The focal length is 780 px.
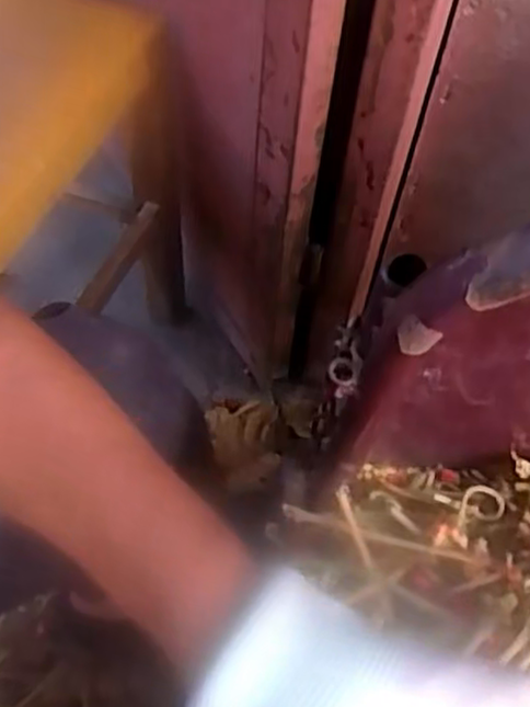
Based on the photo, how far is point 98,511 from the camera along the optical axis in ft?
0.903

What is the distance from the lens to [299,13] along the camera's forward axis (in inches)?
19.77

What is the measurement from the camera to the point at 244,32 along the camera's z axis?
1.888ft

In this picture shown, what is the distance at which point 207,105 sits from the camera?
0.705 m

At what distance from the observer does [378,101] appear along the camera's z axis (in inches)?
22.03

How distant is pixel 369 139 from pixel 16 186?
0.874ft

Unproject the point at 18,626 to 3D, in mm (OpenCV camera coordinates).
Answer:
(-257, 282, 795)

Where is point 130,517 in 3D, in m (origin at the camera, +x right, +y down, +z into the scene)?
(-0.047, 0.057, 0.266)

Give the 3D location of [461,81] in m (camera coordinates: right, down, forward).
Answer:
(0.149, -0.208, 0.601)

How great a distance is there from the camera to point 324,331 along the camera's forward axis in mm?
885

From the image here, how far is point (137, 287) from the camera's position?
2.596 ft

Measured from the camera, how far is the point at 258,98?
60.3 cm

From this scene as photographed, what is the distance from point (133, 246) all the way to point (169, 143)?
0.114 metres

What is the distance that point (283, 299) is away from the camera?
2.562 feet

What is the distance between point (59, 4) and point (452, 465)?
0.513m

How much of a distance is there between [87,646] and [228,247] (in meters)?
0.428
